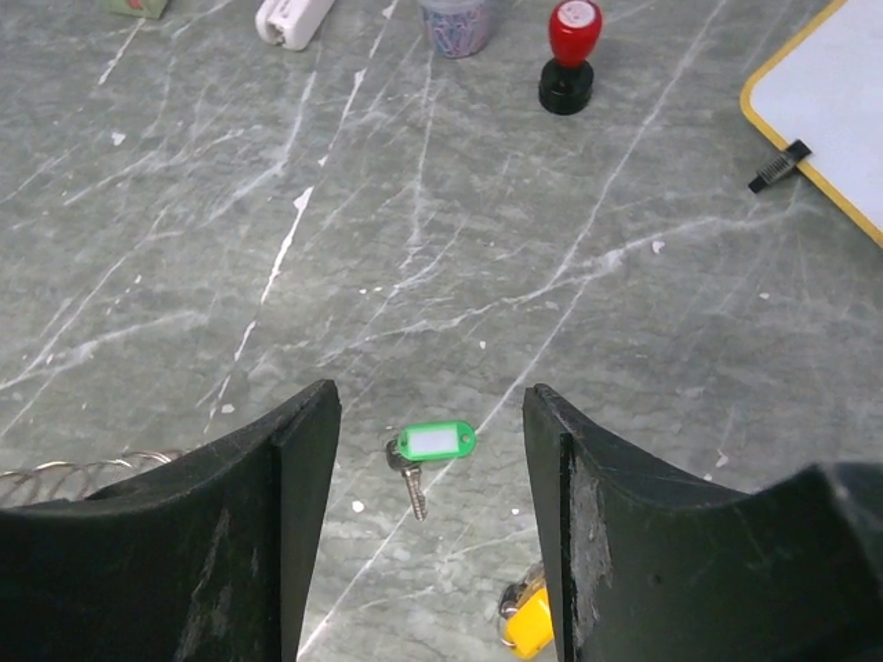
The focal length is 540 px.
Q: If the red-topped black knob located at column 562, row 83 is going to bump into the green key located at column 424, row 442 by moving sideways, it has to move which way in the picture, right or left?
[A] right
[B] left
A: [B] left
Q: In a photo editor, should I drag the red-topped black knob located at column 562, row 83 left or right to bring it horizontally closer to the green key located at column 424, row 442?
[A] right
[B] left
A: [B] left
